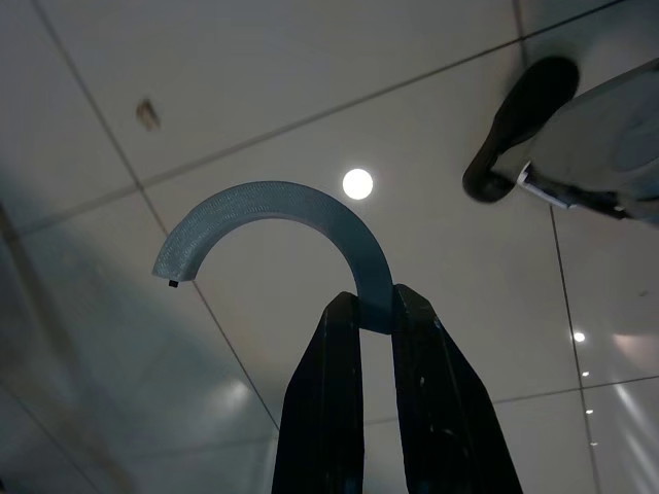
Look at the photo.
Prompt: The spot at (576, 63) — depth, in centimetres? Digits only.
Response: 52.4

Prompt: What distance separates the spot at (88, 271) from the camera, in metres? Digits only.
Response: 0.832

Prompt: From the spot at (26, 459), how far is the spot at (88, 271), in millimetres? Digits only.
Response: 587

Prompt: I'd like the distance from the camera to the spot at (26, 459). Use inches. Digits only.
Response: 40.7

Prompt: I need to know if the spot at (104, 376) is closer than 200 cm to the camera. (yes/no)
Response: Yes

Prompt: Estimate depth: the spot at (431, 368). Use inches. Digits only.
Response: 3.0

